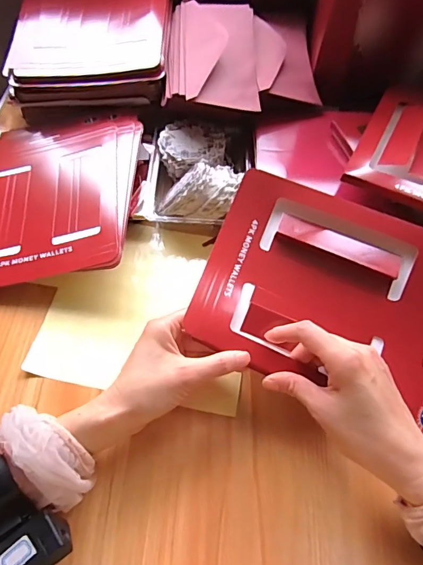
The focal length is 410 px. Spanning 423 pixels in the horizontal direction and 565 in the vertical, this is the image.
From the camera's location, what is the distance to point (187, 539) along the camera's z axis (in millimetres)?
319

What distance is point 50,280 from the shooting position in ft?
1.471

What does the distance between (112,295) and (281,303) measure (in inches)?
7.31

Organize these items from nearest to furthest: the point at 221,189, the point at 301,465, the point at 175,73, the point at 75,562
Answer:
the point at 75,562, the point at 301,465, the point at 221,189, the point at 175,73

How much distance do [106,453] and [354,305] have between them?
277 millimetres

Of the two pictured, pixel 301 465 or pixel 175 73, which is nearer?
pixel 301 465

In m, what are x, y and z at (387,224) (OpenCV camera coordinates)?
(0.175, -0.056, 0.433)

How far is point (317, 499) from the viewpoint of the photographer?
1.134 ft

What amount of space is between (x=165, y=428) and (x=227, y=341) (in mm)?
101

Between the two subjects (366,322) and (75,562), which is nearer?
(75,562)

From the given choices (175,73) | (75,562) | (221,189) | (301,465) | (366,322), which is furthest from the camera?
(175,73)

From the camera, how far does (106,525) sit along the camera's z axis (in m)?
0.320

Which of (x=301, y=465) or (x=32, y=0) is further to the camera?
(x=32, y=0)

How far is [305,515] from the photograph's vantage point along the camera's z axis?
1.105 feet

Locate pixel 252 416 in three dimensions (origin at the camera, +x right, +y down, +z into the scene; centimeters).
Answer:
(3.8, 12.8, 38.2)

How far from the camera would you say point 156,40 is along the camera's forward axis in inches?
22.08

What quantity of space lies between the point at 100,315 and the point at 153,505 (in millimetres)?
200

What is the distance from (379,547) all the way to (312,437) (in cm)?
9.6

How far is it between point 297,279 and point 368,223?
0.095 metres

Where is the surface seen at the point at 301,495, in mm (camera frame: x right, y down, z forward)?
(77, 185, 346)

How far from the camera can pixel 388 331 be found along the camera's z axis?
0.410 m

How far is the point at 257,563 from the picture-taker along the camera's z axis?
313 mm

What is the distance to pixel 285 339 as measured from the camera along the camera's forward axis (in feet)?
1.183
